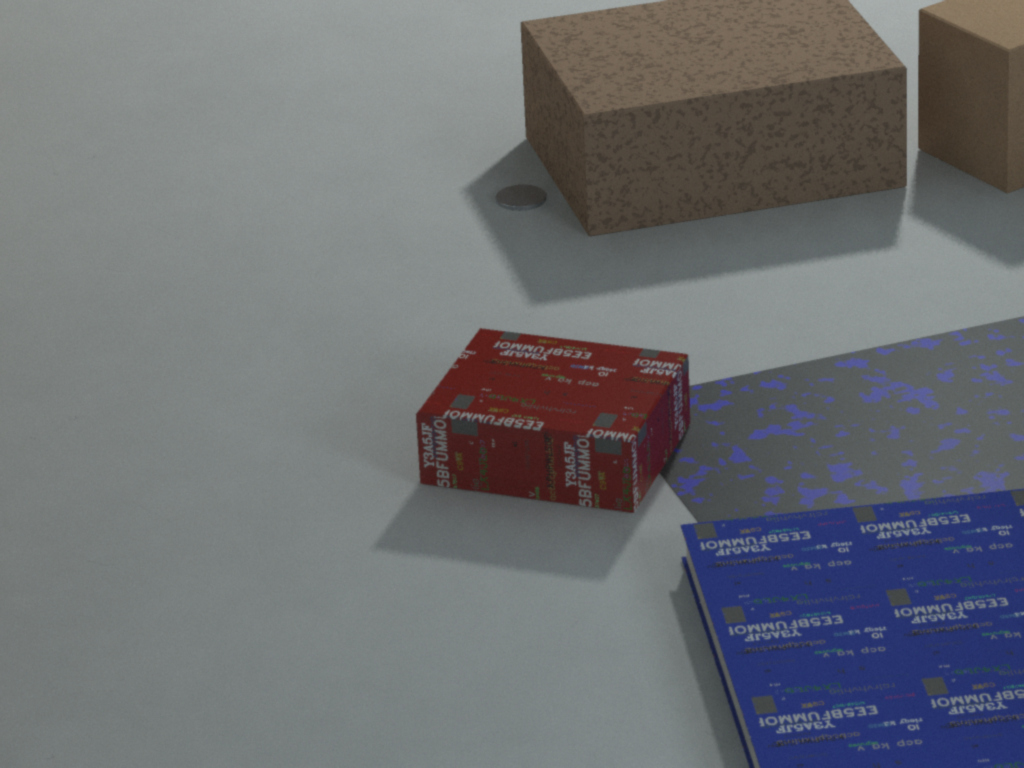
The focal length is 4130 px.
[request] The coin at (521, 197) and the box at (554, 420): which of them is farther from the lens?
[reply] the coin
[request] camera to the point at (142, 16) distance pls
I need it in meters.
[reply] approximately 1.90 m
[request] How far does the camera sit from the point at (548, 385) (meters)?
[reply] approximately 1.50 m
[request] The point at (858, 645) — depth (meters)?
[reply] approximately 1.37 m
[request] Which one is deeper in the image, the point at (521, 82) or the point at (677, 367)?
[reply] the point at (521, 82)
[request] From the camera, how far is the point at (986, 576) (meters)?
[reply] approximately 1.40 m
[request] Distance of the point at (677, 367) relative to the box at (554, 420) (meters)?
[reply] approximately 0.06 m
